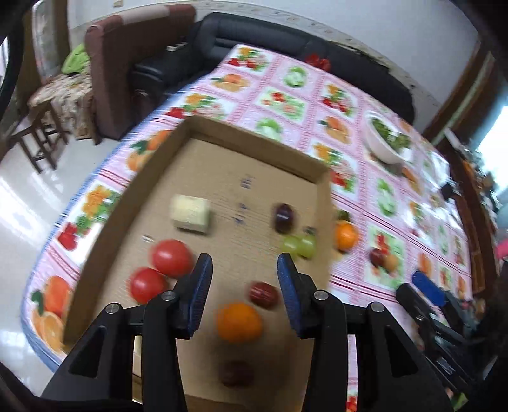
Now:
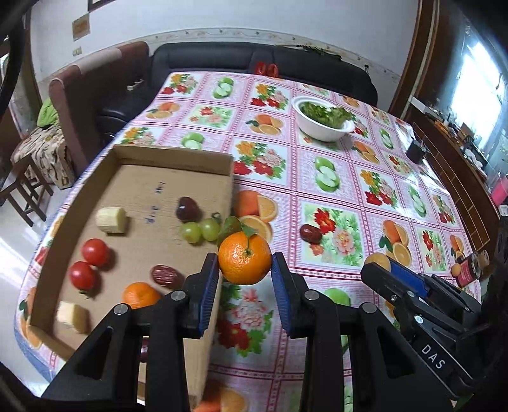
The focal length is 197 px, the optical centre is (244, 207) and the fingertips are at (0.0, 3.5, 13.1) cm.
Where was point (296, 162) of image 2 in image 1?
[364, 179]
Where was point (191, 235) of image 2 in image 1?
[290, 250]
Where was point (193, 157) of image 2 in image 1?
[289, 156]
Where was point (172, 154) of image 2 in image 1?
[264, 145]
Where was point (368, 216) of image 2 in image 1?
[410, 246]
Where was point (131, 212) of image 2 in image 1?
[212, 206]
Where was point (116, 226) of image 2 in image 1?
[201, 225]
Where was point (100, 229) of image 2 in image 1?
[173, 223]
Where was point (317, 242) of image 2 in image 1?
[377, 264]
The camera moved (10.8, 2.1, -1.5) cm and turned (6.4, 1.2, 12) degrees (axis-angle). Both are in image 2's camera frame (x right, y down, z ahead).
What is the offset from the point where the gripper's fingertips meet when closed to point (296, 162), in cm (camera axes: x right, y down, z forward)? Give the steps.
Match in image 1: (364, 179)
Lens distortion: too large to triangulate
Depth by eye ~ 32.8 cm
Right of the camera ~ 9.0 cm
Down from the camera ~ -8.0 cm
Offset = (right, down, depth) - fingertips = (9.0, -8.0, 32.8) - (0.0, 3.5, 13.1) = (9.0, -11.5, 19.7) cm
If I closed now, would that point be between the fingertips? no
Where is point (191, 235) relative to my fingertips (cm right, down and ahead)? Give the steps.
Match in image 1: (290, 250)
Lens distortion: small
Corrected for the turn = (290, 250) rotated by (-6.4, -1.2, -12) degrees = (297, 263)
Disparity in x = 297 - 191 = 106 px
Pixels from centre = 297 - 244 = 53 px
Depth = (focal length * move right - pixels from centre * move ahead) / disparity = (197 * 10.8 - 53 * (-1.5)) / 106 = (2127.6 - (-79.5)) / 106 = 2207.1 / 106 = 20.8 cm
Right of the camera ~ -5.7 cm
Down from the camera ~ 3.1 cm
Offset = (right, down, depth) - fingertips = (-5.7, 3.1, 20.8) - (0.0, 3.5, 13.1) = (-5.7, -0.4, 7.7) cm
If I closed now, would that point be between the fingertips? no
